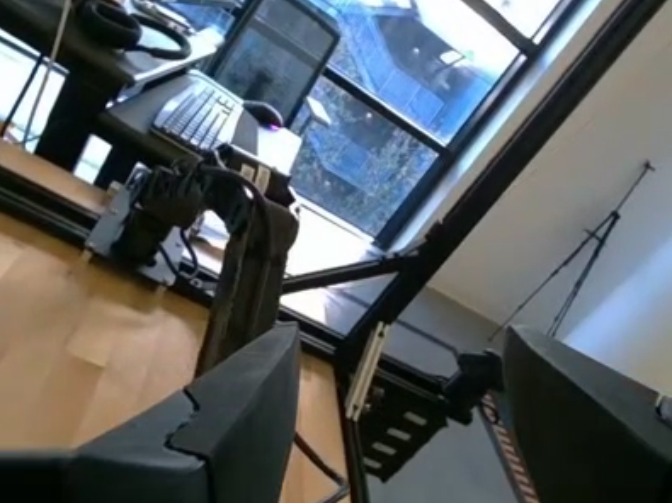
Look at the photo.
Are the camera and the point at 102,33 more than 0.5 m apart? yep
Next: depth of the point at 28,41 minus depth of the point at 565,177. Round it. Around -2.5 m, I think.
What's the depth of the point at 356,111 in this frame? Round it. That's 3.5 m.
